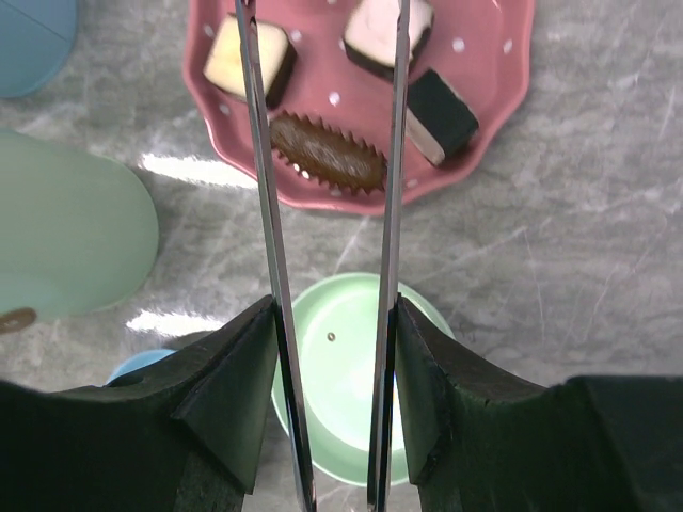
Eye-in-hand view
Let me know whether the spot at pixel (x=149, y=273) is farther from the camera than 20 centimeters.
Yes.
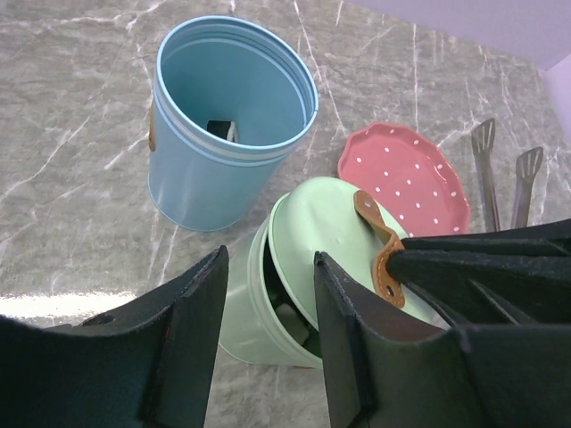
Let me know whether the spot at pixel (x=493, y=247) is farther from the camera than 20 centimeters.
No.
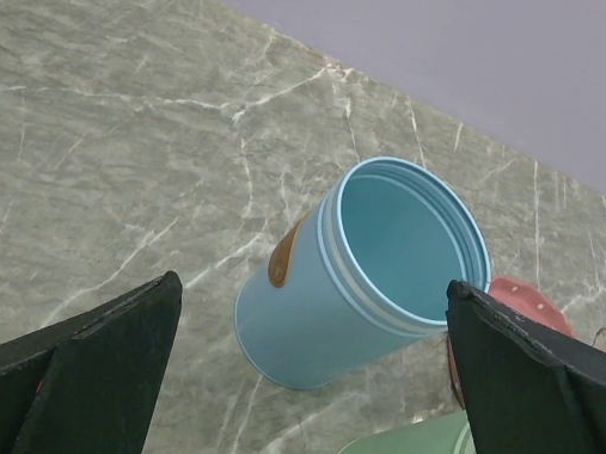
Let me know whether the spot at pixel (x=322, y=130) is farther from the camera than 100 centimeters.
No.
